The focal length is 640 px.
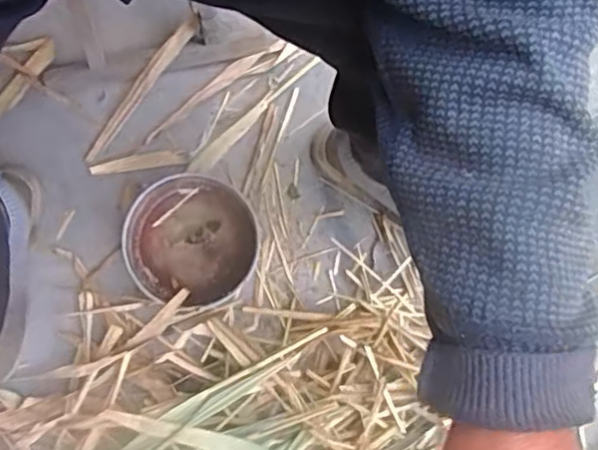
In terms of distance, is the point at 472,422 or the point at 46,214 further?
the point at 46,214

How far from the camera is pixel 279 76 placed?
0.87 meters

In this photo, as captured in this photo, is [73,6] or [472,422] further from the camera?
[73,6]

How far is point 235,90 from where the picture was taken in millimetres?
869

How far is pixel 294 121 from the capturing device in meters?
0.86

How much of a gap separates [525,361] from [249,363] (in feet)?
1.71

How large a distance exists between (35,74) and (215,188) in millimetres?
289

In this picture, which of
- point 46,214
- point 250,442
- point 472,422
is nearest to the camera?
point 472,422

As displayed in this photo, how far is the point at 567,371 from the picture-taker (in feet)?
0.94

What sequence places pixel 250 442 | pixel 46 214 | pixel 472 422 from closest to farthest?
pixel 472 422 < pixel 250 442 < pixel 46 214

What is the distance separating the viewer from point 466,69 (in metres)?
0.30

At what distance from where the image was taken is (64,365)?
2.603ft

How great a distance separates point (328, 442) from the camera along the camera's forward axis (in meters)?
0.73

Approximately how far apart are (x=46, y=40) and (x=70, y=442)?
0.52 m

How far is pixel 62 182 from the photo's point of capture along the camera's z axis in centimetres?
82.2

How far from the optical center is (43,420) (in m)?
0.78

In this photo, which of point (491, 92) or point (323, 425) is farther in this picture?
point (323, 425)

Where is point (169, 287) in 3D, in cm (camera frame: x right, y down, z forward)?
(-16.0, 7.8, 78.9)

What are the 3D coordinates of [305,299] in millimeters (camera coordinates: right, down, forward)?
(8, 97, 832)

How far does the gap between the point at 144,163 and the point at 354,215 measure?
0.935ft

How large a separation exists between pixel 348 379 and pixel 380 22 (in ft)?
1.71

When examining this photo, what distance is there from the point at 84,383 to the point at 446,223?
24.01 inches

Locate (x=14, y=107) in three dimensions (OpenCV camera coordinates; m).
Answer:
(-0.376, -0.155, 0.826)
